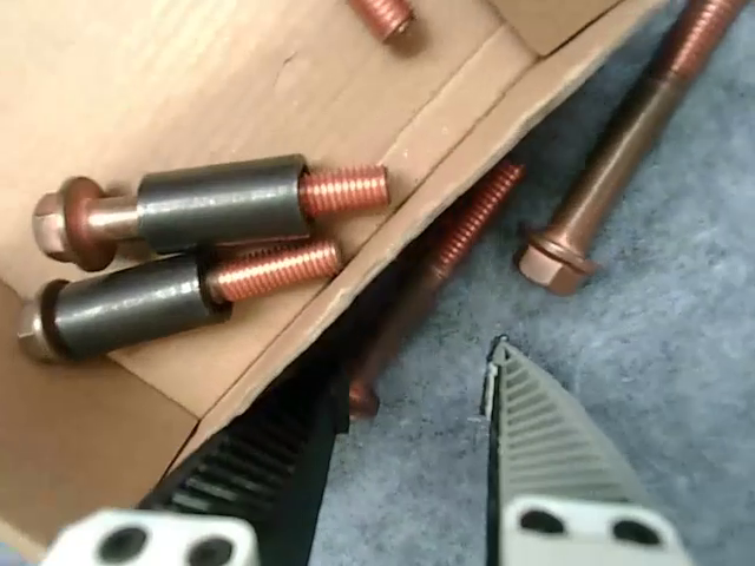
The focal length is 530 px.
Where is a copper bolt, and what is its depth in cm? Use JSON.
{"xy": [237, 280], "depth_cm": 11.4}
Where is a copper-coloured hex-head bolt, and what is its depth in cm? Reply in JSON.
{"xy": [79, 224], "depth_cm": 10.7}
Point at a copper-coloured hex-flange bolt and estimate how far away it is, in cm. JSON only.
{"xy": [555, 262], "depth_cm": 11.8}
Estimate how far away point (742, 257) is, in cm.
12.0
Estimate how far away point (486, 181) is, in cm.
11.8
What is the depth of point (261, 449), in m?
0.096
